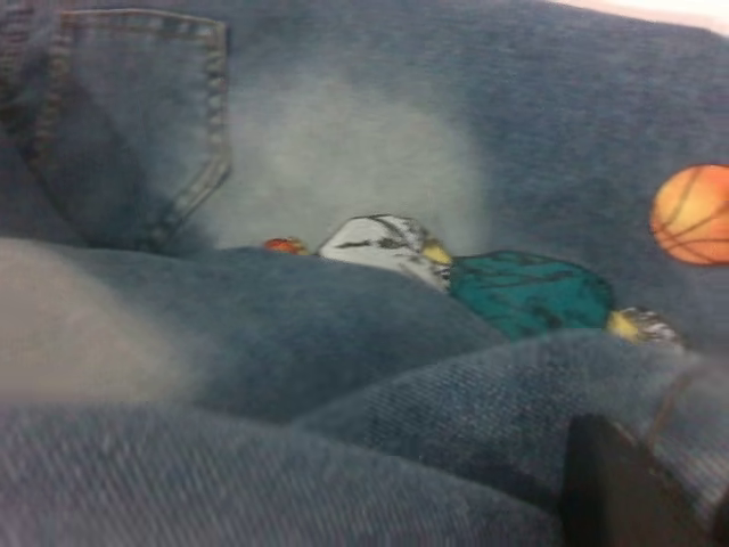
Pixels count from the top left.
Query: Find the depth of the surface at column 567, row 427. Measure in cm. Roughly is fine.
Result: About 11 centimetres.
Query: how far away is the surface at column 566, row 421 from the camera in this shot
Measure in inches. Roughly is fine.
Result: About 4 inches.
